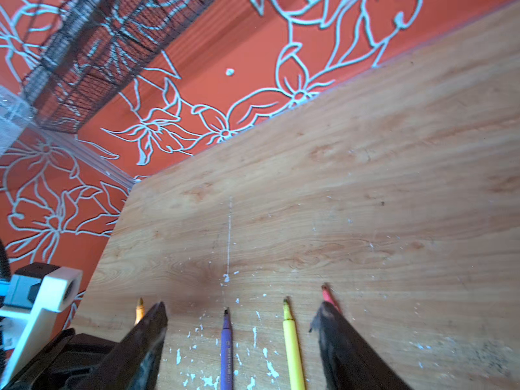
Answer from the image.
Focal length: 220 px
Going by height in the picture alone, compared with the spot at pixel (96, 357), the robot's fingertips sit higher.
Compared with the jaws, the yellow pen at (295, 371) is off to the right.
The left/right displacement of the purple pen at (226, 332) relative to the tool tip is 2 cm to the left.
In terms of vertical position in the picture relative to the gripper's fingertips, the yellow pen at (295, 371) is further down.
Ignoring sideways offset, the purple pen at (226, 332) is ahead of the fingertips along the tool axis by 14 cm.
